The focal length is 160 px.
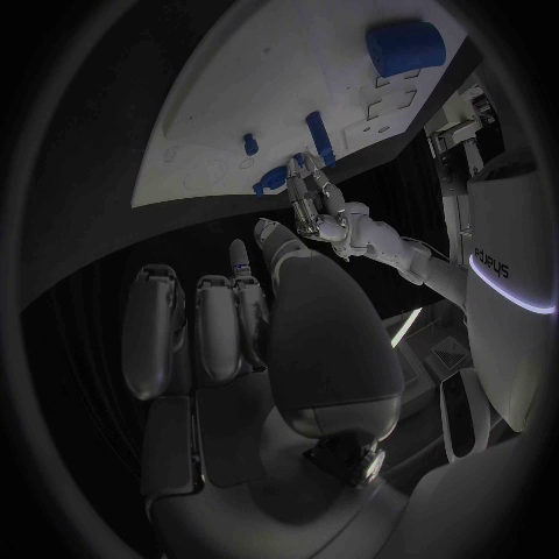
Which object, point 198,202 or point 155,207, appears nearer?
point 155,207

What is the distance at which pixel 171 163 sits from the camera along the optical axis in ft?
0.397

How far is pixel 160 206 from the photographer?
0.187 m

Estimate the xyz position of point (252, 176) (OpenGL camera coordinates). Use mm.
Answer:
(-41, 145, -253)

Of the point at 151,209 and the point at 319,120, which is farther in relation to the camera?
the point at 151,209

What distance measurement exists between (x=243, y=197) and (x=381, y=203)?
1.239 m

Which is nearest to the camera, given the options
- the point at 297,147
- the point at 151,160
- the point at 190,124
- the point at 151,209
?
the point at 190,124

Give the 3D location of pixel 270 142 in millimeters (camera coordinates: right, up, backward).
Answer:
(-5, 125, -155)

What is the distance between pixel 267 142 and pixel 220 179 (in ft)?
0.309

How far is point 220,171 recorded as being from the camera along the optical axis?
19.0cm

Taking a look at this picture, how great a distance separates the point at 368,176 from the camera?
1.026 m

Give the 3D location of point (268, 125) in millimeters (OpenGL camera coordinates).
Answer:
(-6, 117, -122)

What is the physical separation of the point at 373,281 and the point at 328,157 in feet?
4.237

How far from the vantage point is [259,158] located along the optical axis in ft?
0.671

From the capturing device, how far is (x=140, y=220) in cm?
18.1

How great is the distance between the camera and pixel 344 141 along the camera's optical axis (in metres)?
0.233

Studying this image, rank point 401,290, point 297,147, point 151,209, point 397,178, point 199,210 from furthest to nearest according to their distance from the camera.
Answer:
1. point 401,290
2. point 397,178
3. point 199,210
4. point 297,147
5. point 151,209

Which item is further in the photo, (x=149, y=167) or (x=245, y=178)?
(x=245, y=178)

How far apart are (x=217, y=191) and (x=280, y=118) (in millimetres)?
162

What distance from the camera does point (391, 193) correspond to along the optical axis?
3.321ft

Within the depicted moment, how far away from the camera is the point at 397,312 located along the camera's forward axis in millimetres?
1301

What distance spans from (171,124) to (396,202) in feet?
4.898

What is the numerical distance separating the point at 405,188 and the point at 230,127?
1.456 m
